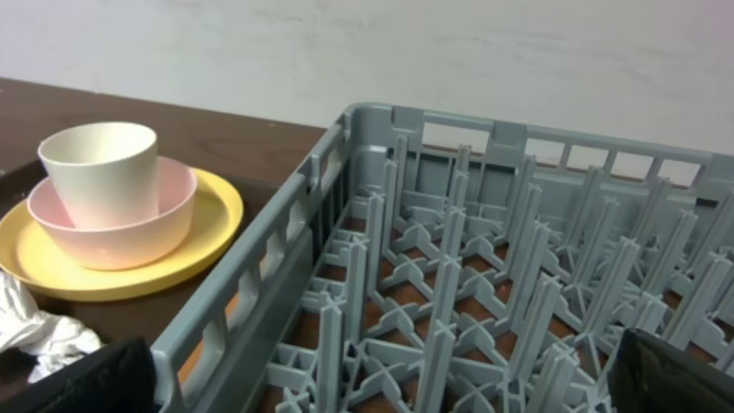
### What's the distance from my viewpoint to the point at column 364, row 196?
Its depth is about 45.5 centimetres.

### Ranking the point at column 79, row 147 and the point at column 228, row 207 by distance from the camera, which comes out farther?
The point at column 228, row 207 is more distant.

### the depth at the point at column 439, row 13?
Close to 52.7 centimetres.

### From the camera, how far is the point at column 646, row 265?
About 38.9 centimetres.

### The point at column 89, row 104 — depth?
Around 65.2 centimetres.

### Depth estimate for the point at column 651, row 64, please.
That's 49.8 centimetres.

